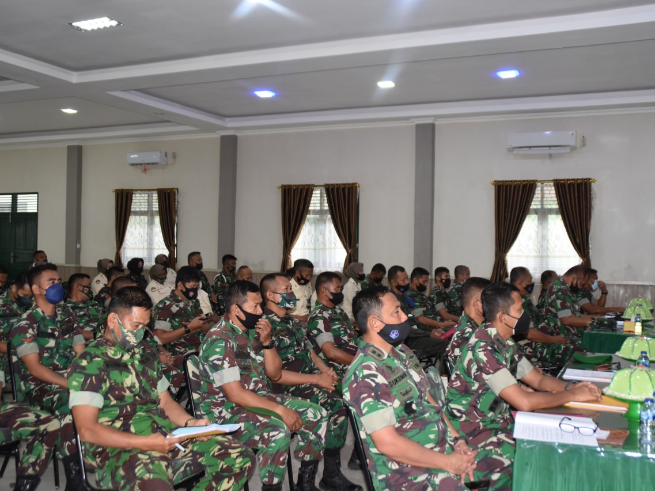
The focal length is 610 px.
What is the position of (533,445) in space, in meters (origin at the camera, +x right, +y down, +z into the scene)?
(0.75, 0.73, 2.21)

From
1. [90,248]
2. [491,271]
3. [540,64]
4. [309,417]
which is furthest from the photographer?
[90,248]

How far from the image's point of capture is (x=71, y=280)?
4.89m

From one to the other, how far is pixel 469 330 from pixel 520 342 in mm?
2572

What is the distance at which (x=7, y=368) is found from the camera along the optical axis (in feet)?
13.7

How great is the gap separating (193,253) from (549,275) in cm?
531

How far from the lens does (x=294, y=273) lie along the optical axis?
259 inches

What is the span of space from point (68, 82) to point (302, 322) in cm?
425

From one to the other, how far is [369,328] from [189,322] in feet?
8.85

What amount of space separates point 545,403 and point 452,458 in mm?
647

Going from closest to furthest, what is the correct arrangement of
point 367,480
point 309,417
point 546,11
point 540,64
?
point 367,480, point 309,417, point 546,11, point 540,64

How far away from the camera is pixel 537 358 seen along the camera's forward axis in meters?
5.43

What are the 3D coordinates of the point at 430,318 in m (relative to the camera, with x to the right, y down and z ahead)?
(1.12, 0.80, 6.64)

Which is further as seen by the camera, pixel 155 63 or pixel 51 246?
pixel 51 246

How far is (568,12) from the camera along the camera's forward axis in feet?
18.1

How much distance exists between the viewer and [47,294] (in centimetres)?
375

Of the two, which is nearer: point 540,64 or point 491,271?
point 540,64

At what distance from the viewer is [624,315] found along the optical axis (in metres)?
5.96

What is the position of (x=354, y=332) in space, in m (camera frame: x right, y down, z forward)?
(0.20, 0.65, 4.54)

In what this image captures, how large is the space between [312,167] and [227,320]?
734 centimetres

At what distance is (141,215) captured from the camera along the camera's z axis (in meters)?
11.7

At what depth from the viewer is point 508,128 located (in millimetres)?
9174

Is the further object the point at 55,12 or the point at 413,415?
the point at 55,12
